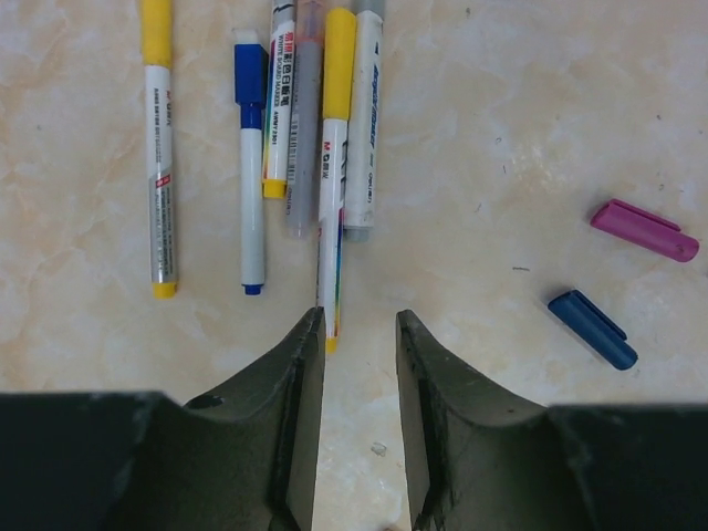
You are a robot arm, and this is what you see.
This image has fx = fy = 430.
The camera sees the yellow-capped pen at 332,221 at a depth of 18cm.
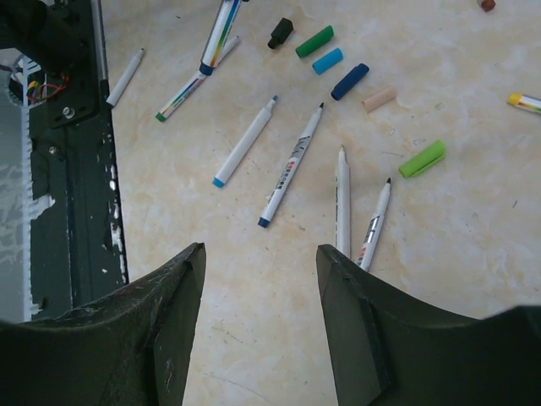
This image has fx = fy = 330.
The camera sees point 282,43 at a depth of 36cm.
